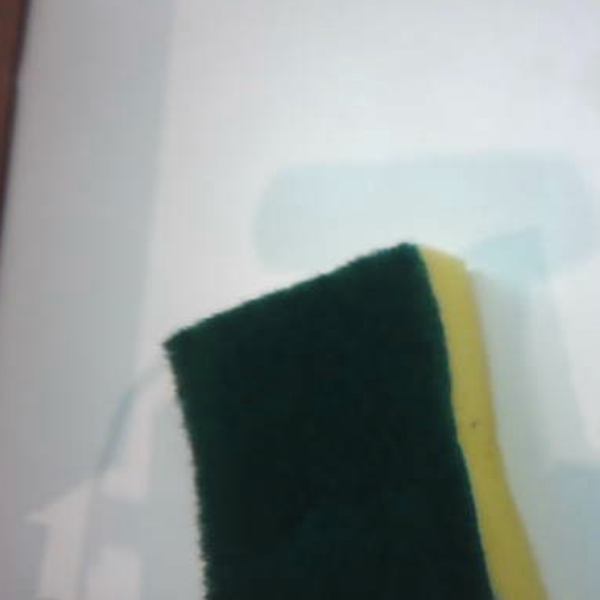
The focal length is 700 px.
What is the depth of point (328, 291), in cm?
15.2
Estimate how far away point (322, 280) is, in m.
0.153
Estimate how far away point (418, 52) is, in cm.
18.1
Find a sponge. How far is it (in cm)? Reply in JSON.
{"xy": [364, 543], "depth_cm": 14.3}
